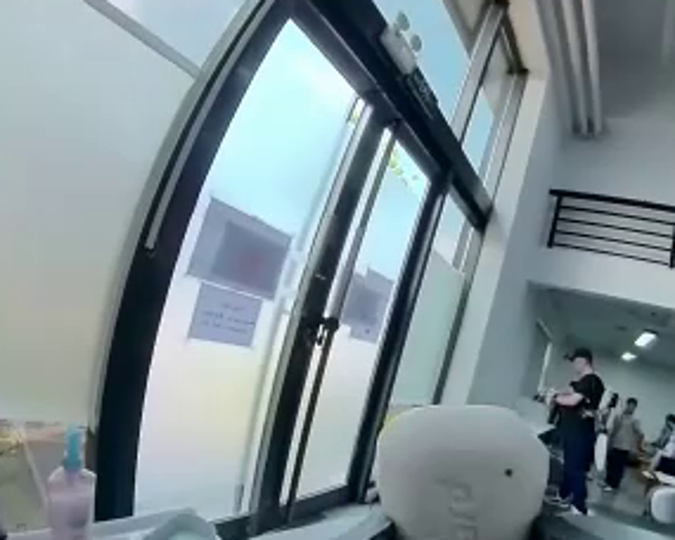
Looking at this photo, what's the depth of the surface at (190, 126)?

1.24 m.

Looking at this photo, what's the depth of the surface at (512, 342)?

3.65 m.

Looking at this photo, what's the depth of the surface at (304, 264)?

1.79 m.

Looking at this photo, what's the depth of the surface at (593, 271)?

3.43 m.

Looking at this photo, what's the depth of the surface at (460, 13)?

2.63 m.

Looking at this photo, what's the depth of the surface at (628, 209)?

3.42 m.

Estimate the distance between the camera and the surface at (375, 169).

2.02 m.

